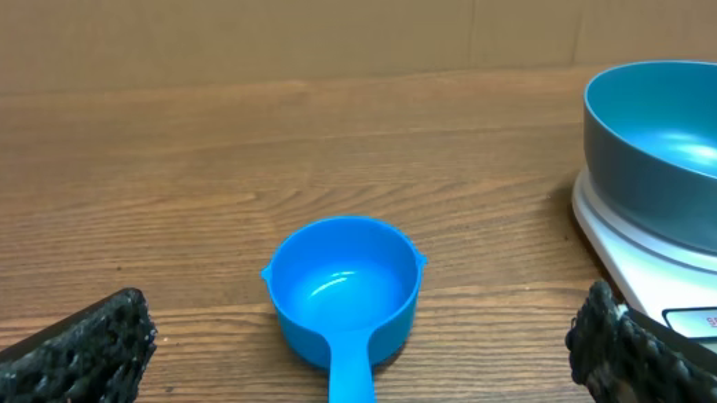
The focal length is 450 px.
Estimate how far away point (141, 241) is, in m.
0.349
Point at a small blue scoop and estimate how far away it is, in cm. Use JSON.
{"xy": [343, 271], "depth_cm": 30.6}
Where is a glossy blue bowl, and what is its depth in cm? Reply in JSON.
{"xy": [697, 125], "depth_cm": 35.3}
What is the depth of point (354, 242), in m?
0.301
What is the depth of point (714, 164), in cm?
34.1
